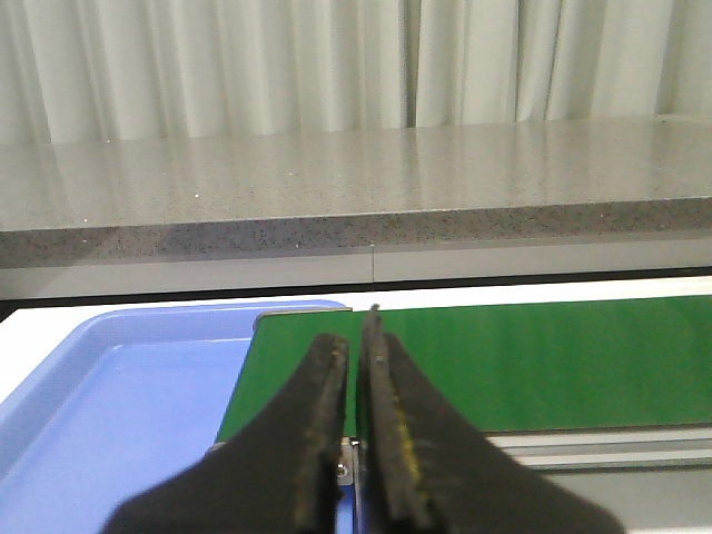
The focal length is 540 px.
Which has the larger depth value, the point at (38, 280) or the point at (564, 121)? the point at (564, 121)
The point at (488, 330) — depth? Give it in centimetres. 40.1 centimetres
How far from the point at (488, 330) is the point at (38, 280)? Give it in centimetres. 52.2 centimetres
